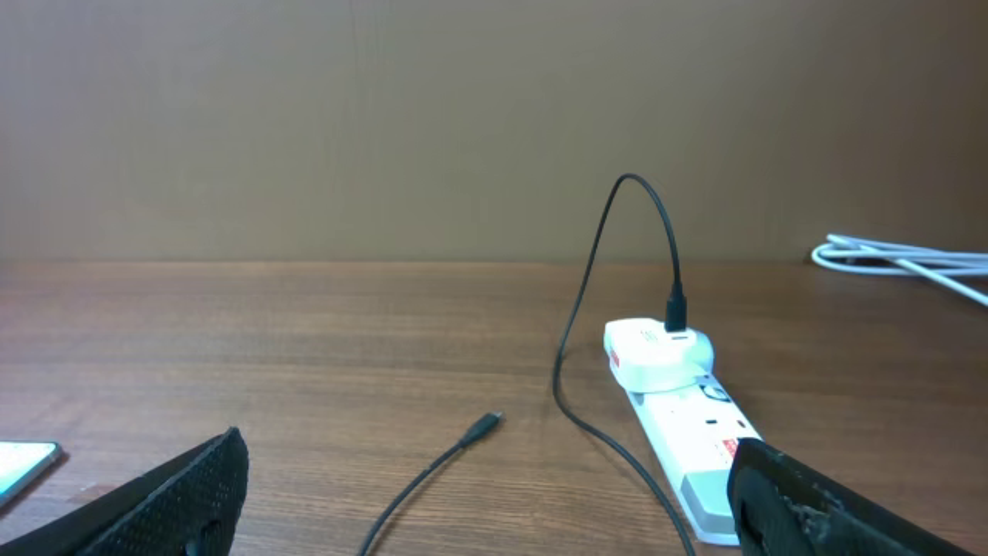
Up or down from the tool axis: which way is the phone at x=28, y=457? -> down
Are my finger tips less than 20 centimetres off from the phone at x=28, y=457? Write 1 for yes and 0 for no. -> 0
